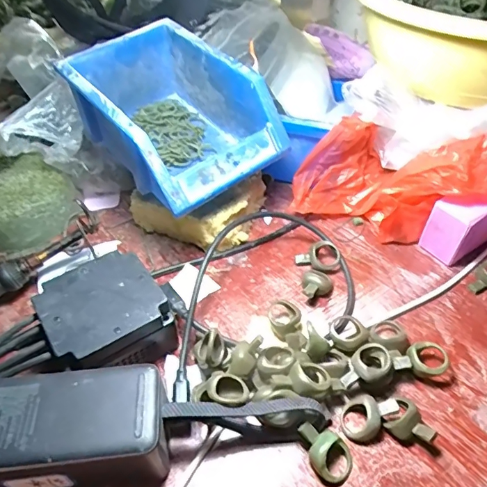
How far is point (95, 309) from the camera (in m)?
0.296
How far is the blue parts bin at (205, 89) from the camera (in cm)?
39.6
